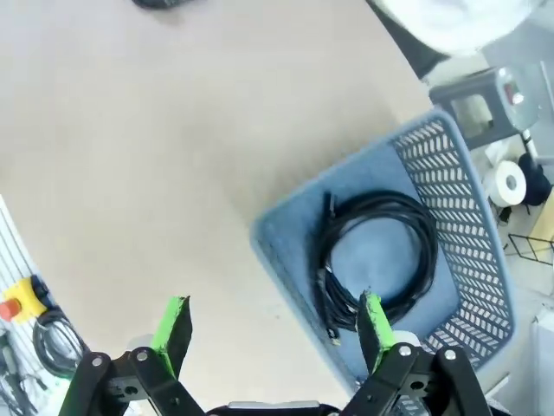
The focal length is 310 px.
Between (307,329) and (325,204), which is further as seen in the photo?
(325,204)

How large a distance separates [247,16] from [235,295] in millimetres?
359

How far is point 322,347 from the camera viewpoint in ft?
0.862

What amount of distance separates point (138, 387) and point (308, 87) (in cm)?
36.1

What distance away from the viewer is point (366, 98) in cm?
37.2

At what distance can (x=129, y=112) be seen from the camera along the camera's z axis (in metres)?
0.344

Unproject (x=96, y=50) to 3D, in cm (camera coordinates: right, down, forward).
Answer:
(-24.2, -22.0, 32.9)

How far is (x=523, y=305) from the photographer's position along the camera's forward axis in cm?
143.7

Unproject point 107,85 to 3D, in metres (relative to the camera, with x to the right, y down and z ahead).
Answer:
(-0.218, -0.166, 0.337)

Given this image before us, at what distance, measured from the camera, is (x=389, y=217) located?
1.152 feet

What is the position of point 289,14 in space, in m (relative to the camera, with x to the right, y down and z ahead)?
(0.016, -0.262, 0.351)

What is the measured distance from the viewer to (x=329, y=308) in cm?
36.3

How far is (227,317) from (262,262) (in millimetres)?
171

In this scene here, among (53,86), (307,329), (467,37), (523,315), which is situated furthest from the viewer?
(523,315)

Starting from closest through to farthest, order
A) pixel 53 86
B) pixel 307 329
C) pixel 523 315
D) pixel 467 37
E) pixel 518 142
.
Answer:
1. pixel 307 329
2. pixel 467 37
3. pixel 53 86
4. pixel 518 142
5. pixel 523 315

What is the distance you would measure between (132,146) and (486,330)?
521mm

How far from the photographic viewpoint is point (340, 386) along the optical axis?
408mm

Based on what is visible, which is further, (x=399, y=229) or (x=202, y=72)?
(x=399, y=229)

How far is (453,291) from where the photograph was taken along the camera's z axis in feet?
1.338

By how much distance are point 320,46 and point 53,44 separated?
0.382 metres

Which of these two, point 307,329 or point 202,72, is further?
point 202,72

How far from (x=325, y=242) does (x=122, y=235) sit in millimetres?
247

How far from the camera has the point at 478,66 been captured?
3.940ft
